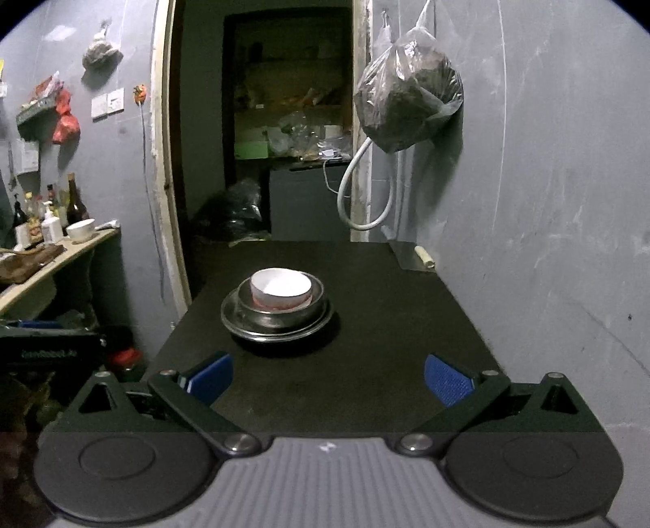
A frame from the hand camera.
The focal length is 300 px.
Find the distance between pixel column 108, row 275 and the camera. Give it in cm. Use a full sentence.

Pixel column 108, row 275 has a depth from the camera of 105.9 cm.

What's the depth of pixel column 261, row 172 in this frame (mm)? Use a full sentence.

Pixel column 261, row 172 is at a depth of 2008 mm.

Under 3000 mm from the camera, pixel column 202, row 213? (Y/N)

Y

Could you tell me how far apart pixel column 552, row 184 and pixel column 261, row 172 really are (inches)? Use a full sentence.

Going straight from pixel column 552, row 184 to pixel column 261, row 172 covers 79.2 in.

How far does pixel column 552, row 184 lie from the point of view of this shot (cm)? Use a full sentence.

The z-distance from the camera to pixel column 552, row 184 is 25.3 cm.

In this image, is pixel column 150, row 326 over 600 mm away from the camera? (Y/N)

Y

